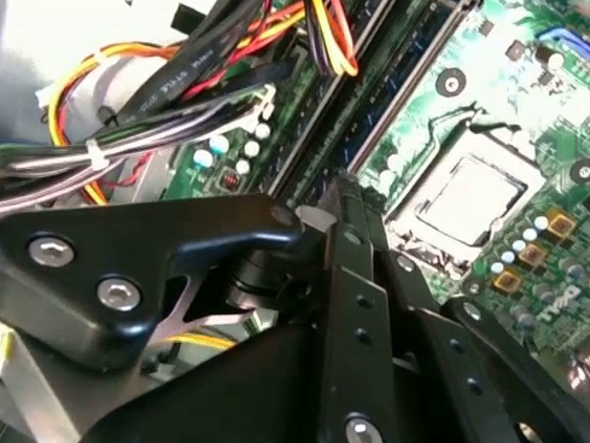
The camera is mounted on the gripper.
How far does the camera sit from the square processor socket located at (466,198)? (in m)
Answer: 0.207
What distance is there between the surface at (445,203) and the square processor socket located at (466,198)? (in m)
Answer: 0.009
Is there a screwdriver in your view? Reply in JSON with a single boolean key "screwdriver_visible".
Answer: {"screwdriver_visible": false}
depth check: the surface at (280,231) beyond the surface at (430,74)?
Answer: No.
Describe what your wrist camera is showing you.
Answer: I'm looking down into an open computer, with my black gripper across the lower part of the view. Behind the gripper is a green circuit board with long memory slots and a square metal-framed processor socket. Bundles of black, yellow, orange and red cables run across the upper left.
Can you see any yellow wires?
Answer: Yes, there are some.
